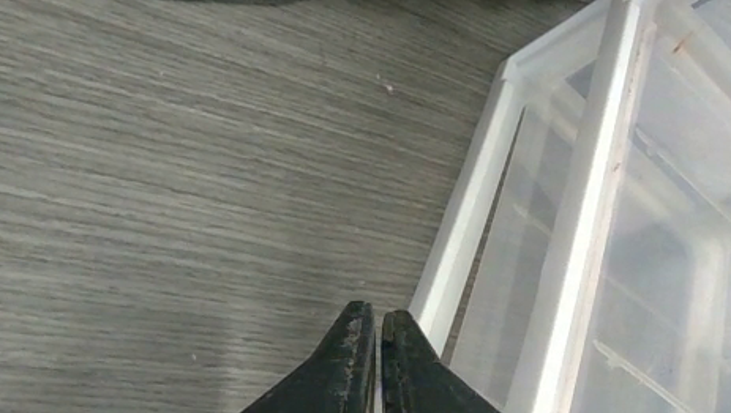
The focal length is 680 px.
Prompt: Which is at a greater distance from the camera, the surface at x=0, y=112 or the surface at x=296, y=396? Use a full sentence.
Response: Checking the surface at x=0, y=112 against the surface at x=296, y=396, the farther from the camera turns out to be the surface at x=0, y=112.

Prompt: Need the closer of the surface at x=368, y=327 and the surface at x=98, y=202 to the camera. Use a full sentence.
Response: Comparing how far the surface at x=368, y=327 and the surface at x=98, y=202 are from the camera, the nearer is the surface at x=368, y=327.

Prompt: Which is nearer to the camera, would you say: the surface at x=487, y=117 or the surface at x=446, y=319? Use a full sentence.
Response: The nearer to the camera, of the surface at x=487, y=117 and the surface at x=446, y=319, is the surface at x=446, y=319.

